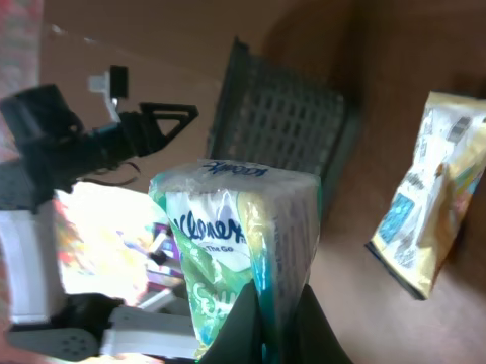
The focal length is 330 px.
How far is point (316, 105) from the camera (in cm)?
64.0
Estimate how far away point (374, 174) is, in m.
0.57
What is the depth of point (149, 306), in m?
0.59
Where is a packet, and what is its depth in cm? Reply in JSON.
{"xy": [466, 125], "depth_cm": 31.8}
